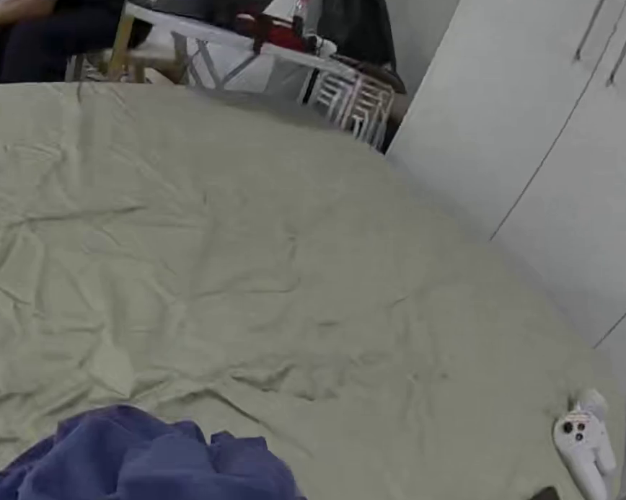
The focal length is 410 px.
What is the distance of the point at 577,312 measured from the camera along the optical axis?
105.6 centimetres

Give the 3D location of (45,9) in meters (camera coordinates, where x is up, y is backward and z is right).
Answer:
(0.814, -0.979, -0.771)

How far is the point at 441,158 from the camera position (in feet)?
4.298

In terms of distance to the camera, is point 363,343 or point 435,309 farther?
point 435,309

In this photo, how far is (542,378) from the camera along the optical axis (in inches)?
21.80

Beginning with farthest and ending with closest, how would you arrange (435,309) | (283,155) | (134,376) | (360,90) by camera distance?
(360,90)
(283,155)
(435,309)
(134,376)

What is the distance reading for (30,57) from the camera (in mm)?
1009

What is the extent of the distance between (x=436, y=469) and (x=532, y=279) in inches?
38.92

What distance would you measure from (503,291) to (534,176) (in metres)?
0.574

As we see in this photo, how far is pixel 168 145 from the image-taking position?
605 mm

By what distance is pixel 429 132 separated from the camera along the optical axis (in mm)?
1324

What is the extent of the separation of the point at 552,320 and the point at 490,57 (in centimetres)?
82.9

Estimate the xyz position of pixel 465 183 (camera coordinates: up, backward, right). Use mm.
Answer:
(220, -1264, 485)

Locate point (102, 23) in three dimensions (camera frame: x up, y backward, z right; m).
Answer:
(0.794, -1.130, -0.639)

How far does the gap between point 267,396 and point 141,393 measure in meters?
0.101

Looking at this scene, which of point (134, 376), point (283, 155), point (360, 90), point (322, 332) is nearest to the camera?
point (134, 376)

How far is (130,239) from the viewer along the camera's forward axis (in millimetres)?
388

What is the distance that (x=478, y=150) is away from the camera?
4.011ft

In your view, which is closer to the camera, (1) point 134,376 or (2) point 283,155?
(1) point 134,376

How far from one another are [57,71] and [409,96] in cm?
163.2

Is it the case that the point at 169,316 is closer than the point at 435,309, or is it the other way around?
the point at 169,316

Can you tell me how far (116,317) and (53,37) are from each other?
122.3 cm

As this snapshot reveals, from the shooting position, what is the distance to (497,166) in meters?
1.191
